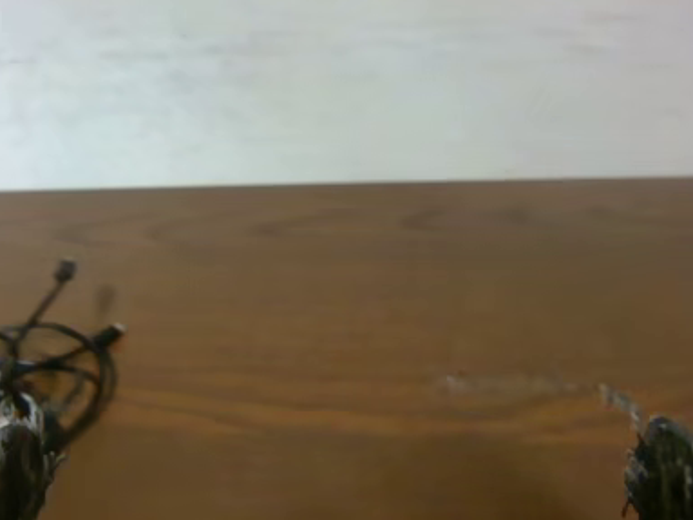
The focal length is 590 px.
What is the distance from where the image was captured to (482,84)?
1.858ft

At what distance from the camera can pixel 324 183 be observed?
2.054 feet

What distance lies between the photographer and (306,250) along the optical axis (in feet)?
1.648

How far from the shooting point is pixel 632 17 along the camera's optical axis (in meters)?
0.529

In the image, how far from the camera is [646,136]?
0.579m

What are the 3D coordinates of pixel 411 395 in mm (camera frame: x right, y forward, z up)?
(38, 346, -80)

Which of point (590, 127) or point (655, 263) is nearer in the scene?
point (655, 263)

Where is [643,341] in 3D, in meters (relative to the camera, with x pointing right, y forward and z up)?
(0.189, 0.378, -0.052)

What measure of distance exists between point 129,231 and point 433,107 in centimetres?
31.7

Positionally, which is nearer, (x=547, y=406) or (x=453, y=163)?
(x=547, y=406)

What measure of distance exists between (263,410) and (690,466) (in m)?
0.283

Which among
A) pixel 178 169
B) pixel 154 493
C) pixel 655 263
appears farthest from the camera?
pixel 178 169

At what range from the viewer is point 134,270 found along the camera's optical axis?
48.7 cm

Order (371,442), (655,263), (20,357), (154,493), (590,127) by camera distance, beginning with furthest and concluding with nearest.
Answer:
(590,127) → (655,263) → (20,357) → (371,442) → (154,493)

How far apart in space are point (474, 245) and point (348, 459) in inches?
9.69

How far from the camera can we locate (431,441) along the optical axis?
31.5cm

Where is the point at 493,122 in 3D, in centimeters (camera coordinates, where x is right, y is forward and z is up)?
(14.3, 58.4, 13.5)

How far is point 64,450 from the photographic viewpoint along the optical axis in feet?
1.053

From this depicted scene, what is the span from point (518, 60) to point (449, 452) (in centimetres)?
39.0

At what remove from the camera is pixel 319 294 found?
44.3cm

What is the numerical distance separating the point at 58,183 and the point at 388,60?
38.8cm

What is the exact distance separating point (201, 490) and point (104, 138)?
447 mm

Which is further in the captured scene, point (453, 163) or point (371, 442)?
point (453, 163)
